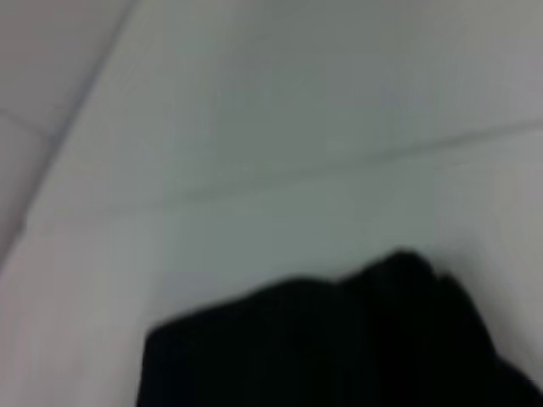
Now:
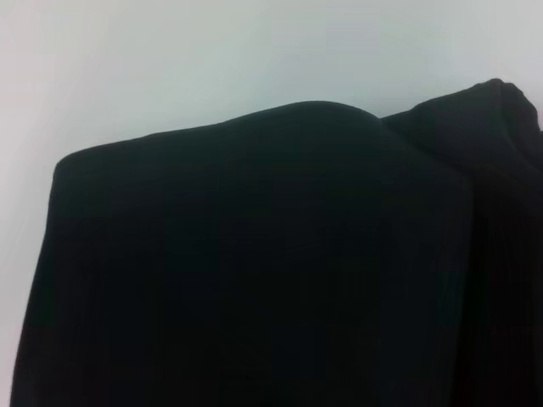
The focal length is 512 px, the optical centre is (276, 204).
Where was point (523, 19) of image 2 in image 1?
[435, 214]
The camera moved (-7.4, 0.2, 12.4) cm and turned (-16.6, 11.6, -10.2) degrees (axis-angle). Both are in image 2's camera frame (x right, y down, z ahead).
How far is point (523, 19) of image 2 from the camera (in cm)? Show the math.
Match in image 1: (435, 214)
Lens distortion: small
Without the rotation = (435, 214) rotated by (16.6, -11.6, 10.2) degrees = (339, 84)
Shift in x = 339 - 523 = -184 px
Pixels from centre = 339 - 276 = 63 px
Depth = (focal length · move right - pixels from centre · move ahead) / shift = (512 · (-7.4) - 63 · 12.4) / (-184) = (-3788.8 - 781.2) / (-184) = -4570 / (-184) = 24.8 cm
